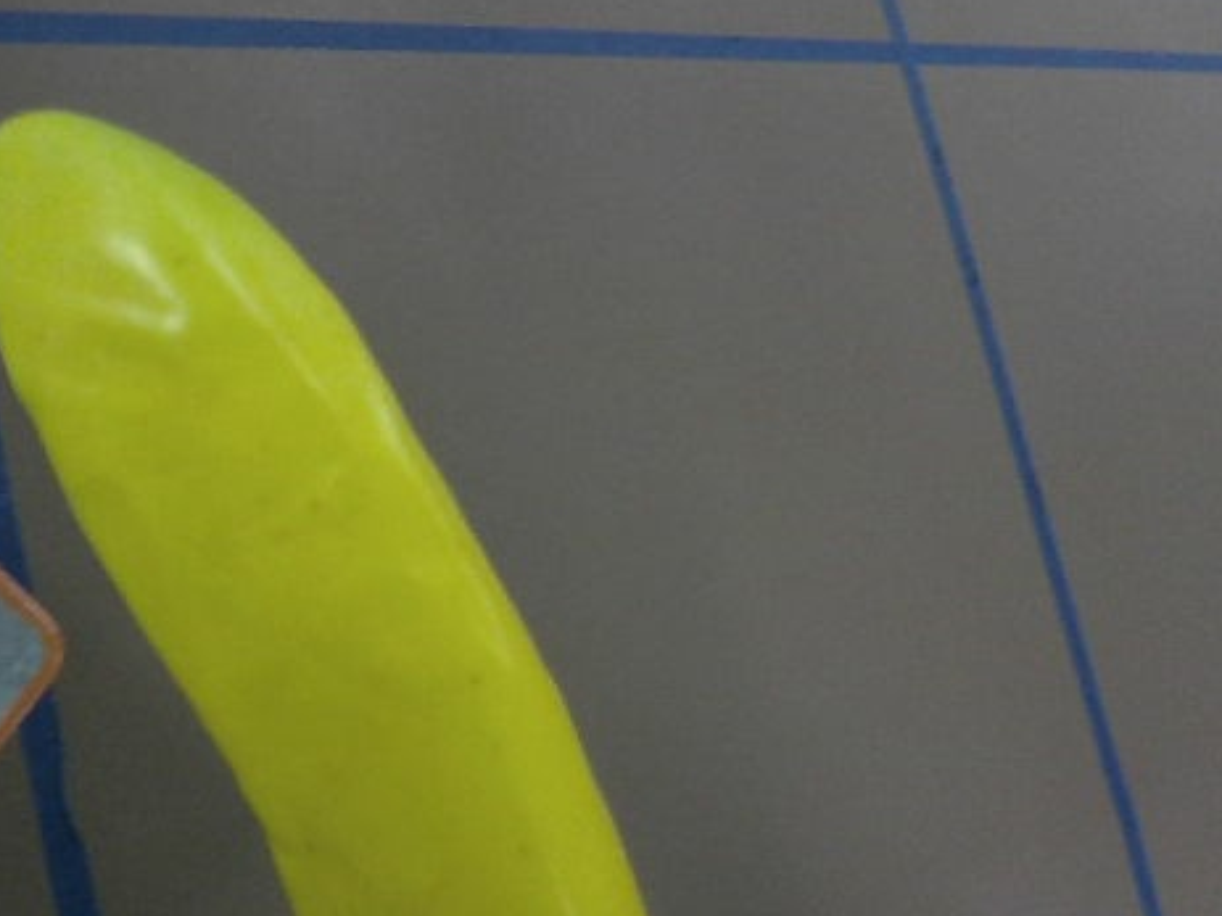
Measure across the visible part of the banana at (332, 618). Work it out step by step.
Actual size ≈ 4.2 cm
Endpoints: (186, 691), (480, 545)
Size in the image = √((480 − 186)² + (691 − 545)²) = 328 px
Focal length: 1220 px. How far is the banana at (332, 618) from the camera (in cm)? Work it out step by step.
Depth = focal length × actual size / size in the image = 1220 × 4.2 / 328 = 15.6 cm
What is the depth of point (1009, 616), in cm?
46.0
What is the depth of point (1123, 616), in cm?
48.6
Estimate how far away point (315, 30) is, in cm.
37.6
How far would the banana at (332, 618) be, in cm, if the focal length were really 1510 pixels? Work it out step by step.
Depth = focal length × actual size / size in the image = 1510 × 4.2 / 328 = 19.3 cm
